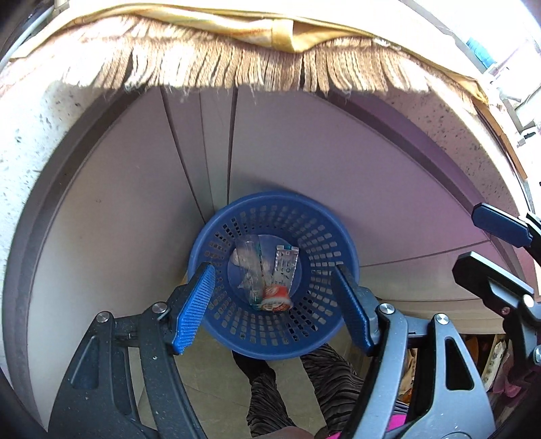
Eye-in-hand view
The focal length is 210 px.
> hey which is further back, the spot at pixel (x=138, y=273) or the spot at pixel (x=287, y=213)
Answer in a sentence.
The spot at pixel (x=287, y=213) is the more distant one.
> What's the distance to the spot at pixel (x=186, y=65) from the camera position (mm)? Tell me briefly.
Around 66 mm.
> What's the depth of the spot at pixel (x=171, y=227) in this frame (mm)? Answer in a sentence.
That's 318 mm.
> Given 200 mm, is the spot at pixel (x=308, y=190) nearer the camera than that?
No
